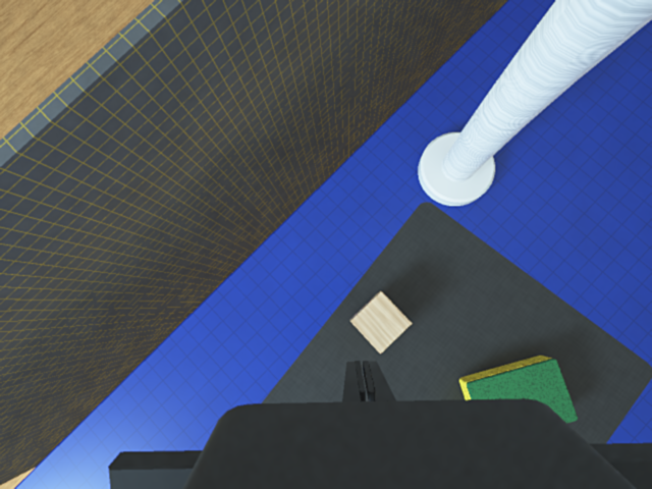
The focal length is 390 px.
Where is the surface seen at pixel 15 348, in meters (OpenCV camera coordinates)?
(-0.449, 0.151, 0.563)

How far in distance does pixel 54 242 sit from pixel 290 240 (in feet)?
0.913

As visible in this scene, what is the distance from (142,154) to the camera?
0.461 metres

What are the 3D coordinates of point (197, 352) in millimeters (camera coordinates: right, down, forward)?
(-159, 134, 479)

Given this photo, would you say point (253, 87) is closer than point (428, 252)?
No

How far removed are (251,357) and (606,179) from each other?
490 mm

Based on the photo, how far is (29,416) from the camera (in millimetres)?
775

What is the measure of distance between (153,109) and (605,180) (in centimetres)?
54.1

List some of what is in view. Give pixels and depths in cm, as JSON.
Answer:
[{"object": "sponge", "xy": [523, 383], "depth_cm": 42.1}, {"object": "block", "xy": [380, 322], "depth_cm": 42.5}]

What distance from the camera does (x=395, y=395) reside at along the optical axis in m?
0.458

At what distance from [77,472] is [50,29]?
160.9 cm

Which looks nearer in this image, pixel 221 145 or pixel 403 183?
pixel 403 183

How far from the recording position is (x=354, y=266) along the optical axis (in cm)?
48.4

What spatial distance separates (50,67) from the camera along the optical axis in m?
1.409

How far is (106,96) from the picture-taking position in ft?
1.199

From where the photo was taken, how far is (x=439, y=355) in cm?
46.2

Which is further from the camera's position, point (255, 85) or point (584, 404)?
point (255, 85)

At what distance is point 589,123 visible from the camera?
49.4 cm
